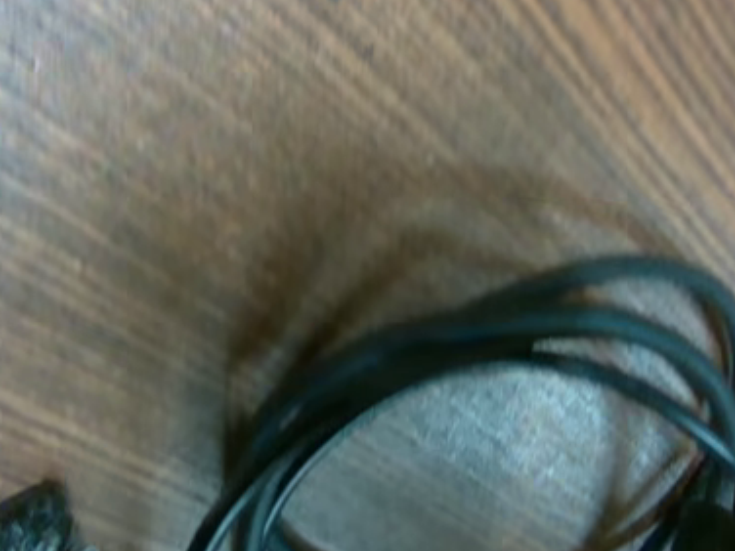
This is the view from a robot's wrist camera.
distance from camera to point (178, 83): 8.3 cm
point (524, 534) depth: 12.9 cm
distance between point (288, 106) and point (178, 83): 1.5 cm
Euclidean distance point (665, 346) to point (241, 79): 9.0 cm
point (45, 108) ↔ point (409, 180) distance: 5.0 cm
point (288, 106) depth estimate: 8.8 cm
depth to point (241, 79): 8.5 cm
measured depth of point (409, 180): 9.7 cm
